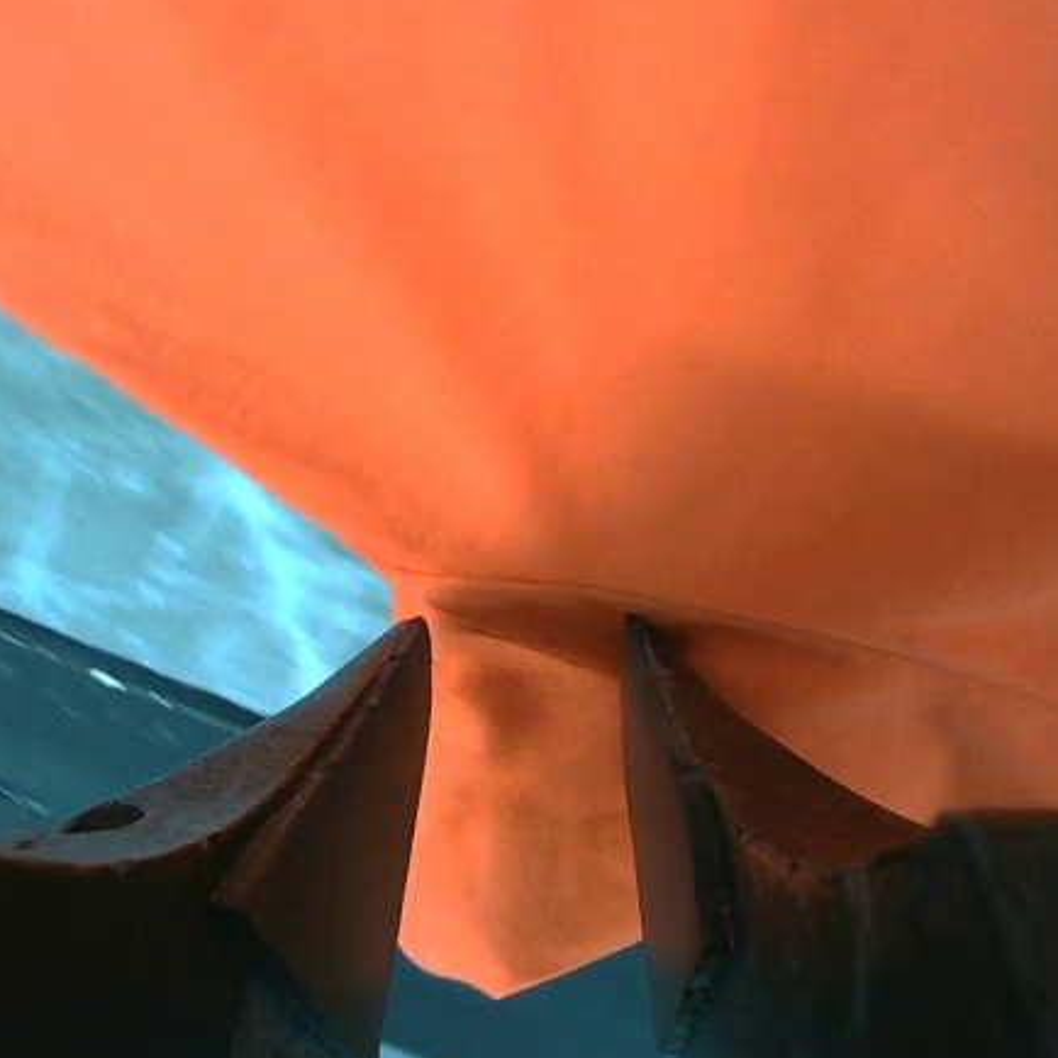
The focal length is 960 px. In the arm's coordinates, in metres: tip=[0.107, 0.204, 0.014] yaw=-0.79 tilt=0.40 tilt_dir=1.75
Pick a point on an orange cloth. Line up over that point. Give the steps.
Orange cloth: at (834, 310)
Spot straight below the gripper: (534, 626)
Error right in the image ≈ 0.037 m
Error up in the image ≈ 0.057 m
Image right, in the arm's axes = (cos(yaw), sin(yaw)) = (cos(-0.79), sin(-0.79)) = (0.704, -0.710)
Image up, in the arm's axes = (-sin(yaw), cos(yaw)) = (0.710, 0.704)
Move = error right × image right + error up × image up = 0.037 × (0.704, -0.710) + 0.057 × (0.710, 0.704) = (0.067, 0.014) m
Goal = tip + move = (0.107, 0.204) + (0.067, 0.014) = (0.174, 0.218) m
Distance to move = √(0.067² + 0.014²) = 0.068 m
Lined up already (within 0.02 m)? 0.068 ≥ 0.02, so no
